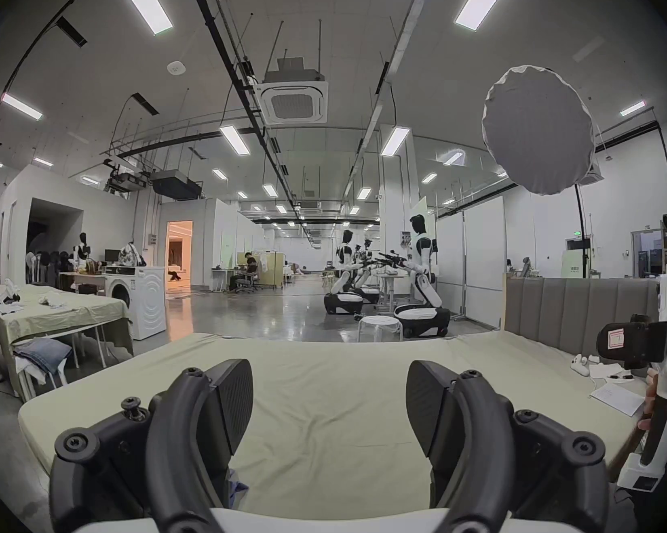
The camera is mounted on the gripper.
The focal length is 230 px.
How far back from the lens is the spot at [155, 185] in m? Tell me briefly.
Depth: 5.26 meters.
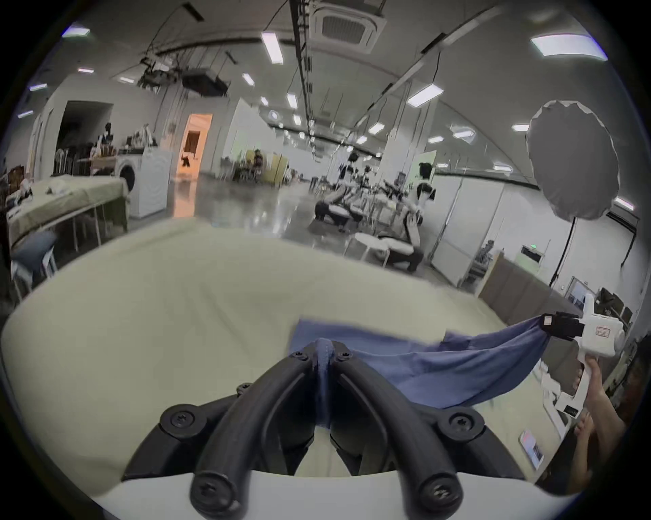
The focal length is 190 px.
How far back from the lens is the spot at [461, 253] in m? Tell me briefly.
Depth: 2.54 meters.
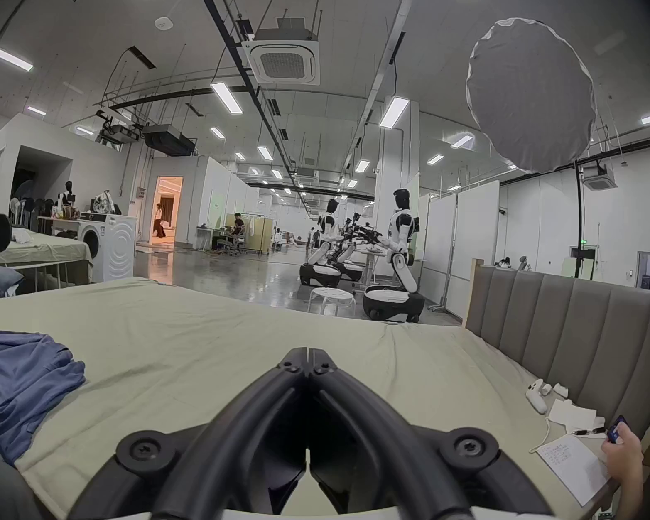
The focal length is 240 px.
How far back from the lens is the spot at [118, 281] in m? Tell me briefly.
Depth: 0.95 meters.
